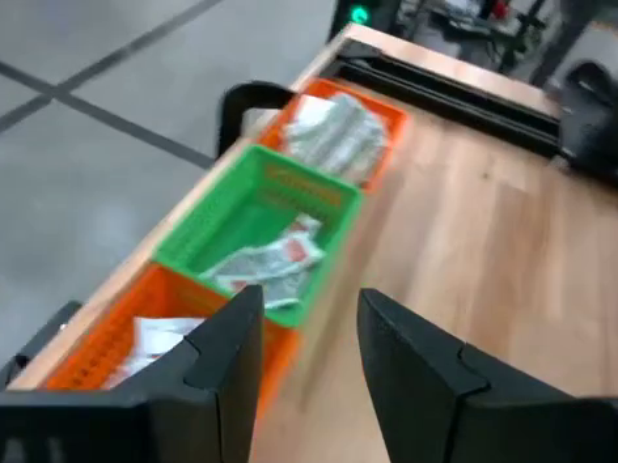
**Question:** Sighting down the gripper, is the orange basket near (322, 89) within 4.1 cm of that line?
(A) No (B) Yes
**Answer:** A

**Question:** Sighting down the gripper, is the green basket near (267, 190) within 2.3 cm of that line?
(A) No (B) Yes
**Answer:** A

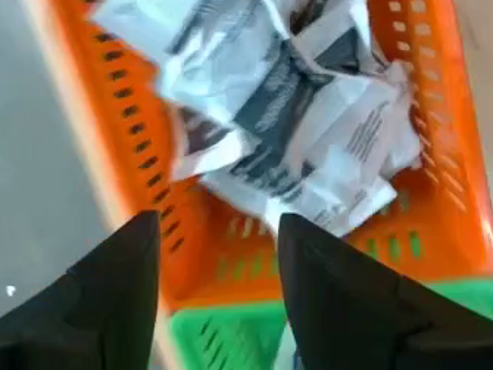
**Question:** Sighting down the gripper, is the orange basket near (430, 236) within 4 cm of that line?
(A) Yes (B) No
**Answer:** B

